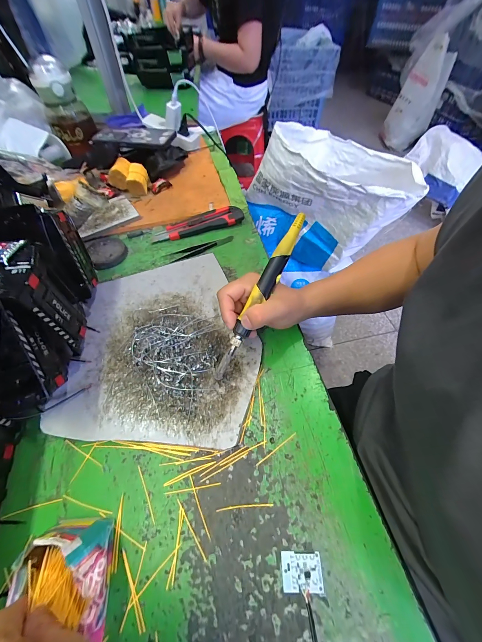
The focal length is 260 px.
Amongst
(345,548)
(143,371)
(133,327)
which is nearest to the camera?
(345,548)

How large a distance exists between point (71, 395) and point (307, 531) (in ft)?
0.903

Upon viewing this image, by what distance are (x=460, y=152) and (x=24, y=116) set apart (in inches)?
78.70

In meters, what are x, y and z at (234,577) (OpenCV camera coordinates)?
(-0.005, 0.209, 0.211)

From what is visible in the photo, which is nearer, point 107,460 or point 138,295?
point 107,460

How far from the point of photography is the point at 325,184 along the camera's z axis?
590mm

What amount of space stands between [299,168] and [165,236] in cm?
36.7

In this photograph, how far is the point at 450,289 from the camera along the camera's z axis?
0.214 meters

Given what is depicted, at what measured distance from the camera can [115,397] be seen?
11.36 inches

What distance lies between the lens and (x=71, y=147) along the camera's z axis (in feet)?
1.901

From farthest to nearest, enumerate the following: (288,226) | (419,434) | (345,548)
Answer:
(288,226) → (345,548) → (419,434)

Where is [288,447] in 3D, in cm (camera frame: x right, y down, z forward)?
(4.9, 13.1, 26.8)

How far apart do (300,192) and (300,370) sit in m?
0.520

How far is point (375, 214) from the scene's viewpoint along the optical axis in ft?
2.008

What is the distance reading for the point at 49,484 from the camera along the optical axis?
252 mm

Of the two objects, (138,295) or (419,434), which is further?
(138,295)

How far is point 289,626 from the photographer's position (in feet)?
0.642

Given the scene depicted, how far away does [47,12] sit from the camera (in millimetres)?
1055

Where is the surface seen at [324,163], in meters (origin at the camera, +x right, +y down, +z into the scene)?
(0.254, -0.476, 0.784)

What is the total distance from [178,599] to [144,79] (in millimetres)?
1445

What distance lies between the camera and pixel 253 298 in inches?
10.80

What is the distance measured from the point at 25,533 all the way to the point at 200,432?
172 millimetres
